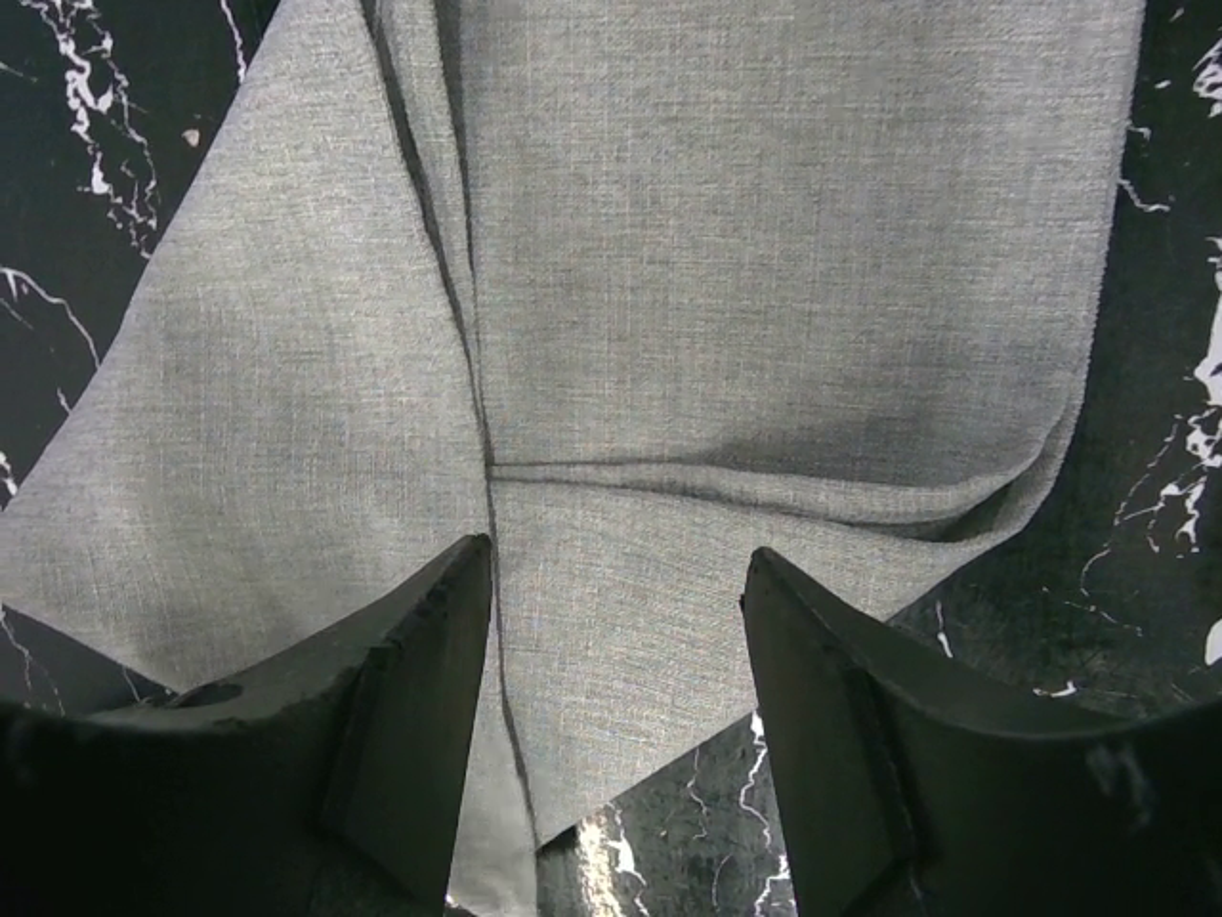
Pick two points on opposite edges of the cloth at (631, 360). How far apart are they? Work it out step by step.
Actual span: about 22.1 cm
Edge pixels: (220, 135), (980, 552)
Apparent span = sqrt((980 - 220)^2 + (552 - 135)^2) = 867 px
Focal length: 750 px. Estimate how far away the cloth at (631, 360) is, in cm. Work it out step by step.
Distance from the camera = focal length * actual span / apparent span = 750 * 22.1 / 867 = 19.1 cm
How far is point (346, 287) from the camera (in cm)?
21.2
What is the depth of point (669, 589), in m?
0.21
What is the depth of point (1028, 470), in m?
0.17
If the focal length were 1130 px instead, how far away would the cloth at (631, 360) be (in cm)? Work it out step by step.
Distance from the camera = focal length * actual span / apparent span = 1130 * 22.1 / 867 = 28.8 cm
